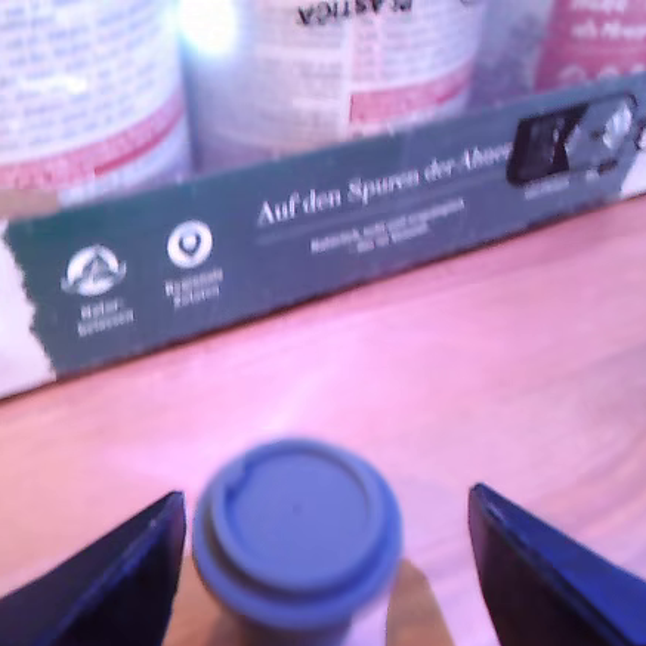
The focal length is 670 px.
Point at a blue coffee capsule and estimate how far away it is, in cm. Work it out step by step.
Position in the image: (296, 540)
Edges: (233, 618), (360, 459)
Size in pixels = √((360 - 233)² + (618 - 459)²) = 203 px
Physical size ≈ 3.4 cm
Distance from the camera = focal length × physical size / size in pixels = 670 × 3.4 / 203 = 11.2 cm
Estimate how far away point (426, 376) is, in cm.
19.7
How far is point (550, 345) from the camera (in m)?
0.21
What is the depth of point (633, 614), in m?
0.08
